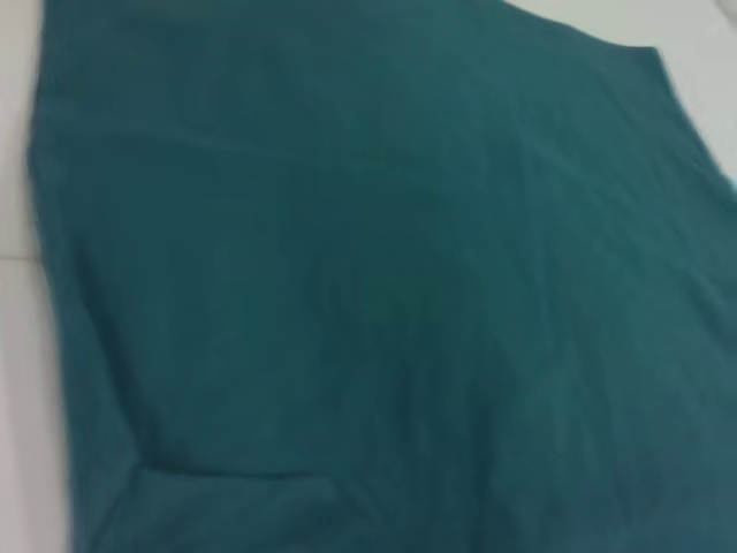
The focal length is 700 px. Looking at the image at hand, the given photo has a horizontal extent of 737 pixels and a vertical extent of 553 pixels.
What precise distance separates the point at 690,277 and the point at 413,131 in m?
0.202

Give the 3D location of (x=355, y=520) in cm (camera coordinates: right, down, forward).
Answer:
(-0.2, 8.8, 25.8)

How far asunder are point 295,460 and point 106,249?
11.6 cm

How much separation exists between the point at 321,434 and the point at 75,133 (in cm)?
17.7

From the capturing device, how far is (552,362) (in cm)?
35.7

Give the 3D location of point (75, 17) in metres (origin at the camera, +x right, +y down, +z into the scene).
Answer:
(-0.147, -0.136, 0.365)

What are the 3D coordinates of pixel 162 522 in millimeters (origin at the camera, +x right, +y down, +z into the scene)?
(-63, 77, 225)

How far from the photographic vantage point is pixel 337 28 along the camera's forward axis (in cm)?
46.0

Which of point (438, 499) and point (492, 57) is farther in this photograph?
point (492, 57)

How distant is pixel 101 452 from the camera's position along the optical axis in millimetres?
229

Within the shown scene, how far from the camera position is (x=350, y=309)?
325 millimetres

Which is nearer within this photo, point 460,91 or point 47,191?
point 47,191

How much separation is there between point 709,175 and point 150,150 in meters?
0.423

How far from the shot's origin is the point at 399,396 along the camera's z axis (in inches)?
12.03

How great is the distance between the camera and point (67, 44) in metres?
0.351

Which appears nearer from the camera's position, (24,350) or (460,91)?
(24,350)

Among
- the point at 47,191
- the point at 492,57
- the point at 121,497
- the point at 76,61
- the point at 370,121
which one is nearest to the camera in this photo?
the point at 121,497

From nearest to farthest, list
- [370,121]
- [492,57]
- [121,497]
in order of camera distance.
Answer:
1. [121,497]
2. [370,121]
3. [492,57]

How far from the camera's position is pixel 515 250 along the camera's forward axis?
0.400m

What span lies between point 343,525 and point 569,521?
108mm

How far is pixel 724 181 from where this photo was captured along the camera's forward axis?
21.37 inches

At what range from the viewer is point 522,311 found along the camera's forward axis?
0.371 meters

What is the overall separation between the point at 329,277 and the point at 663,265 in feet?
0.788
